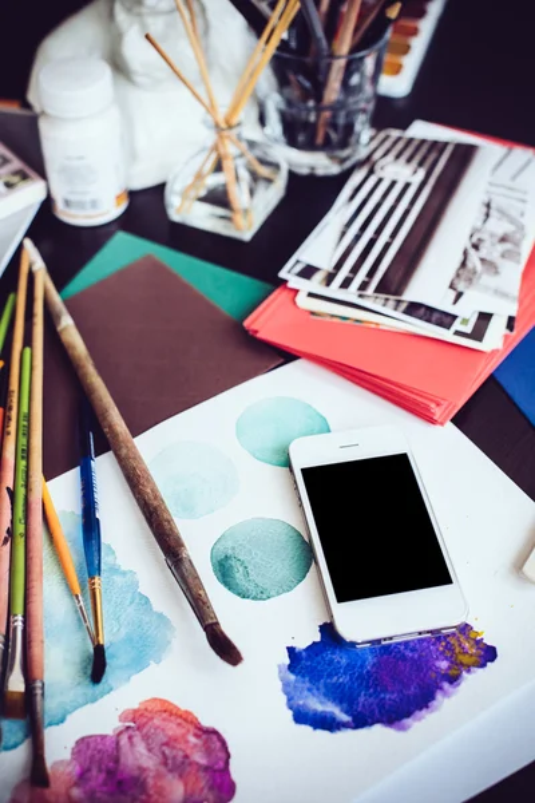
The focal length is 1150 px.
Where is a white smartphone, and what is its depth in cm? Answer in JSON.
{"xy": [376, 537], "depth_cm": 56.1}
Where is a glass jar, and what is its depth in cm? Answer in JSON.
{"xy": [318, 114], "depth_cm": 74.9}
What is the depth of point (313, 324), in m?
0.67
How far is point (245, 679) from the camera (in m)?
0.53
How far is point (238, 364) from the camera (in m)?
0.66
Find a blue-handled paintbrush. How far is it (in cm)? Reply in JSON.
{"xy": [91, 538], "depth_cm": 56.1}
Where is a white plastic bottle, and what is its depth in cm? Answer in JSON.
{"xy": [82, 142], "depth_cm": 68.4}
